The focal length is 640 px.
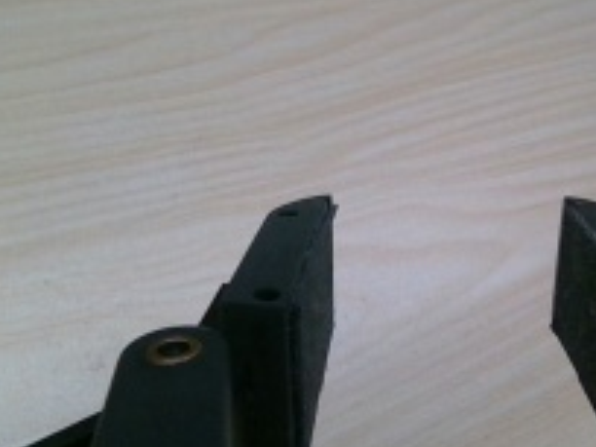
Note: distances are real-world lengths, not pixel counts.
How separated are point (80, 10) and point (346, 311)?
0.538ft

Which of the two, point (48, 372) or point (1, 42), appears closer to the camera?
point (48, 372)

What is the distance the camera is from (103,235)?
0.208 m

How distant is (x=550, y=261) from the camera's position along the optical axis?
0.707ft

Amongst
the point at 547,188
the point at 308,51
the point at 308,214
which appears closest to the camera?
the point at 308,214

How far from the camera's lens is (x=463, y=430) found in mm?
177

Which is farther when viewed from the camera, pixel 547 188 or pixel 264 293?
pixel 547 188

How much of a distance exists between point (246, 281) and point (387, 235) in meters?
0.136

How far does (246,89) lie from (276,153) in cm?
3.4

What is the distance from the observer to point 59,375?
0.594ft

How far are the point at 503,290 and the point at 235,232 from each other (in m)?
0.091

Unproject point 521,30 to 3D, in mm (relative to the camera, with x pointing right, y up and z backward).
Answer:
(107, 92, -293)

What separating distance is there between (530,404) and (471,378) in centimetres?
2.0

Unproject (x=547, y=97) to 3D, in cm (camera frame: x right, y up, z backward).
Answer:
(11.0, 5.6, -26.7)

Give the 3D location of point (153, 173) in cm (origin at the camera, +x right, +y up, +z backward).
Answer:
(-4.7, 1.6, -22.4)

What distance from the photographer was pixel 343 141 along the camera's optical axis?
0.240 m

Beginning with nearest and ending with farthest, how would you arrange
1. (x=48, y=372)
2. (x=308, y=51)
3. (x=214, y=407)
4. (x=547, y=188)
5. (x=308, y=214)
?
(x=214, y=407) < (x=308, y=214) < (x=48, y=372) < (x=547, y=188) < (x=308, y=51)

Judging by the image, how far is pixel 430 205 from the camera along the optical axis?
0.226 m

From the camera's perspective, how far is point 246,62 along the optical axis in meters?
0.261

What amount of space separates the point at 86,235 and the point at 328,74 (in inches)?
4.46

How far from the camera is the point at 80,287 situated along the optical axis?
0.197 metres

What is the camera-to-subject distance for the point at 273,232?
10.0cm

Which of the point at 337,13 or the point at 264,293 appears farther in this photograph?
the point at 337,13
